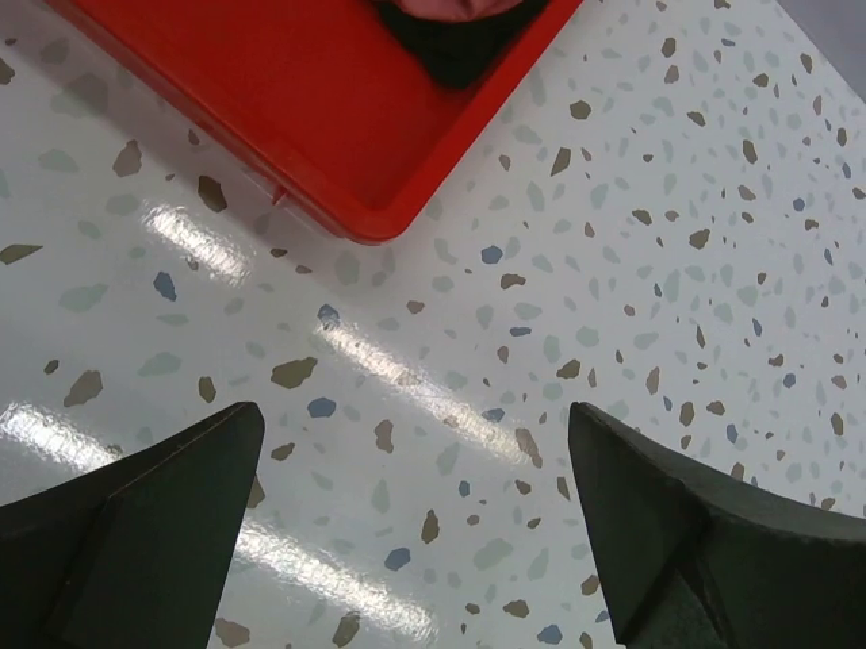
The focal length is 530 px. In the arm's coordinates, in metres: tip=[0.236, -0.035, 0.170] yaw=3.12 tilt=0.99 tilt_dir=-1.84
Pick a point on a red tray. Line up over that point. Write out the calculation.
Red tray: at (305, 87)
Where the gripper would land: (322, 399)
Offset right in the picture ≈ -0.016 m
Offset up in the picture ≈ 0.181 m
Picture right, in the arm's axes = (cos(yaw), sin(yaw)) = (cos(3.12), sin(3.12)) = (-1.000, 0.022)
Picture up, in the arm's axes = (-sin(yaw), cos(yaw)) = (-0.022, -1.000)
Move = offset right × picture right + offset up × picture up = -0.016 × (-1.000, 0.022) + 0.181 × (-0.022, -1.000) = (0.012, -0.181) m
Goal = tip + move = (0.236, -0.035) + (0.012, -0.181) = (0.248, -0.216) m
Distance to move = √(0.012² + (-0.181)²) = 0.181 m
Lined up to begin with (within 0.02 m)? 0.181 ≥ 0.02, so no
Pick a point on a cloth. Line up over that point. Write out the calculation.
Cloth: at (455, 53)
Where the gripper would land: (322, 399)
Offset right in the picture ≈ 0.070 m
Offset up in the picture ≈ 0.208 m
Picture right, in the arm's axes = (cos(yaw), sin(yaw)) = (cos(3.12), sin(3.12)) = (-1.000, 0.022)
Picture up, in the arm's axes = (-sin(yaw), cos(yaw)) = (-0.022, -1.000)
Move = offset right × picture right + offset up × picture up = 0.070 × (-1.000, 0.022) + 0.208 × (-0.022, -1.000) = (-0.075, -0.206) m
Goal = tip + move = (0.236, -0.035) + (-0.075, -0.206) = (0.161, -0.241) m
Distance to move = √((-0.075)² + (-0.206)²) = 0.219 m
Lined up to begin with (within 0.02 m)? 0.219 ≥ 0.02, so no
